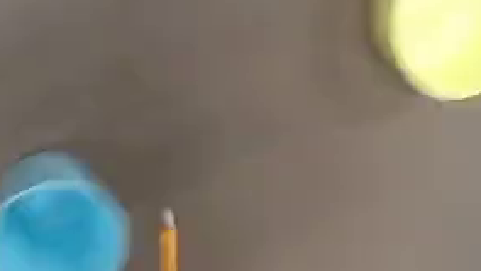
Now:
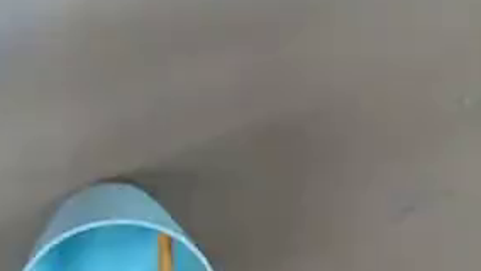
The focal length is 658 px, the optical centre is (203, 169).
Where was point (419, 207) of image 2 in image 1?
[262, 142]
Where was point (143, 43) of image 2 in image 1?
[50, 50]
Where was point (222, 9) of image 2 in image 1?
[104, 20]
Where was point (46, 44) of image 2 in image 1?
out of view
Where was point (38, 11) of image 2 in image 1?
out of view
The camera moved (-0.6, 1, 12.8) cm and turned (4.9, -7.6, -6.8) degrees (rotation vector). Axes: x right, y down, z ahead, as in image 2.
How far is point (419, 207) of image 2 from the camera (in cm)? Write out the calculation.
Same point in image 1: (262, 142)
Lens distortion: small
Without the rotation = (262, 142) rotated by (-4.9, 7.6, 6.8) degrees = (351, 211)
Shift in x = 351 − 419 = -68 px
Pixels from centre = 351 − 203 = 148 px
Depth = (focal length × move right − pixels from centre × move ahead) / shift = (658 × (-0.6) − 148 × 12.8) / (-68) = (-394.8 − 1894.4) / (-68) = -2289.2 / (-68) = 33.7 cm
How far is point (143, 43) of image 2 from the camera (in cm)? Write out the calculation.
Same point in image 1: (50, 50)
Lens distortion: small
Without the rotation = (50, 50) rotated by (-4.9, 7.6, 6.8) degrees = (152, 98)
Shift in y = 98 − 43 = 55 px
Pixels from centre = 98 − 169 = -71 px
Depth = (focal length × move down − pixels from centre × move ahead) / shift = (658 × 1 − (-71) × 12.8) / 55 = (658 − (-908.8)) / 55 = 1566.8 / 55 = 28.5 cm
